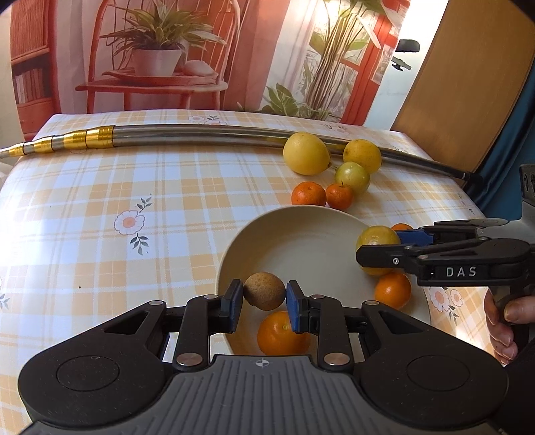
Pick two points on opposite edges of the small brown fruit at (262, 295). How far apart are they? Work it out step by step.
Actual size ≈ 2.2 cm
Edge pixels: (257, 307), (272, 274)
Apparent size = √((272 − 257)² + (307 − 274)²) = 36 px
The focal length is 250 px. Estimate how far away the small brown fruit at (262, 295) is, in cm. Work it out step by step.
Distance from the camera = focal length × actual size / apparent size = 250 × 2.2 / 36 = 15.3 cm
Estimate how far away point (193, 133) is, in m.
0.31
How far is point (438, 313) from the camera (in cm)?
22.6
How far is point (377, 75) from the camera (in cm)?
67.2
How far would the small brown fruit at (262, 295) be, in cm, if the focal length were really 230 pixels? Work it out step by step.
Distance from the camera = focal length × actual size / apparent size = 230 × 2.2 / 36 = 14.1 cm
